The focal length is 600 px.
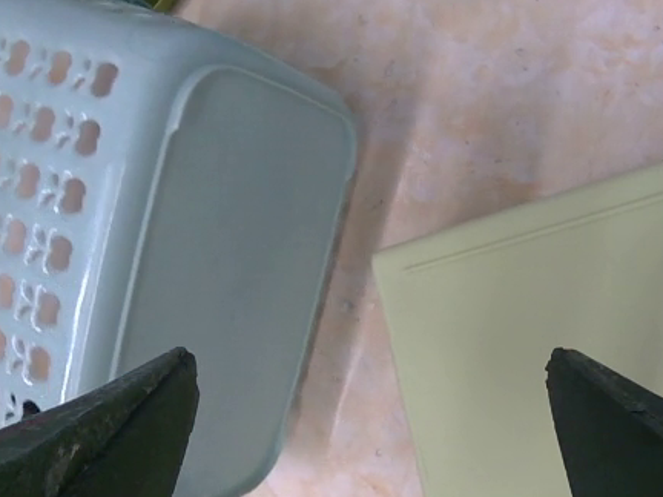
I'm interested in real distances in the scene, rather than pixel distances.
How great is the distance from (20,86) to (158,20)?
59 mm

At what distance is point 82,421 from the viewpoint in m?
0.098

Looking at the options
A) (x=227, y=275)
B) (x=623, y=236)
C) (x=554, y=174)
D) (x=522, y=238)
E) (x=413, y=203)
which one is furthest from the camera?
(x=413, y=203)

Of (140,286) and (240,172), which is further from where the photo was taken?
(240,172)

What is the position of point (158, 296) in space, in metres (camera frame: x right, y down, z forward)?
(-0.064, 0.018, 0.230)

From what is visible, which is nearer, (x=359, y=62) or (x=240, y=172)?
(x=240, y=172)

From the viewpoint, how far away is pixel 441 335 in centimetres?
25.1

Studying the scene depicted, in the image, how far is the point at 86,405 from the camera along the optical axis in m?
0.105

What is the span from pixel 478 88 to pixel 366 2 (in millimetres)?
95

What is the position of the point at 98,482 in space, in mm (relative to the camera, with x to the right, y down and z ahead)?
(-37, 38, 98)

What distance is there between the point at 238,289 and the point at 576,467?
0.174m

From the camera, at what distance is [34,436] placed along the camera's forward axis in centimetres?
9.2

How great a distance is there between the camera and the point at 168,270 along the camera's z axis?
0.230 meters

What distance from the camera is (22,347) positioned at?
0.235m

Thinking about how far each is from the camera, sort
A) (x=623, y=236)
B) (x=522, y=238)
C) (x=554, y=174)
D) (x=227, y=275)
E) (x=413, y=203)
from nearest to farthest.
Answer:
(x=623, y=236), (x=522, y=238), (x=227, y=275), (x=554, y=174), (x=413, y=203)

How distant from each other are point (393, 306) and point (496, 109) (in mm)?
135

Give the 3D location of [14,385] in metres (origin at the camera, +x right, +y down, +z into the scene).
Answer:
(-0.119, 0.052, 0.235)

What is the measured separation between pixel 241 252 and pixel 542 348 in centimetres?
13.0

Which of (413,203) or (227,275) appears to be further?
(413,203)

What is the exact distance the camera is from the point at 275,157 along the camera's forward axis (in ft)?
0.863

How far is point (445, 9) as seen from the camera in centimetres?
34.5

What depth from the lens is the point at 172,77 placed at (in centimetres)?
21.6

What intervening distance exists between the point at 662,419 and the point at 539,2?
28.2 cm
